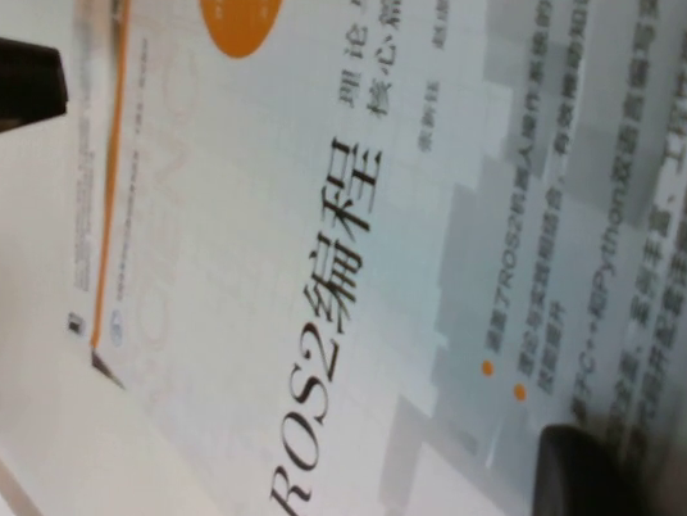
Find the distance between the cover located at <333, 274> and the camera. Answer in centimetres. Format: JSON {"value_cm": 16.9}
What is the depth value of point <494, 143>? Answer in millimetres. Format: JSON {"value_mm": 134}
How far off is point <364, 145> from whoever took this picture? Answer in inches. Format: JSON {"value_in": 6.2}
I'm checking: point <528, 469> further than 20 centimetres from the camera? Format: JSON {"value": false}
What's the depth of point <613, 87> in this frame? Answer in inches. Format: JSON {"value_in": 4.6}
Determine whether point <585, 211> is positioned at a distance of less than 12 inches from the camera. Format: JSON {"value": true}
